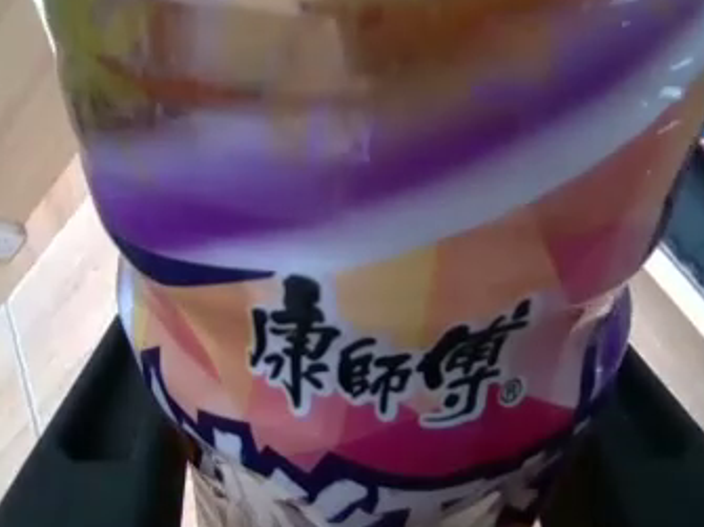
[INFO] Euclidean point (x=700, y=368)–the bottle at (x=387, y=215): 70.6 cm
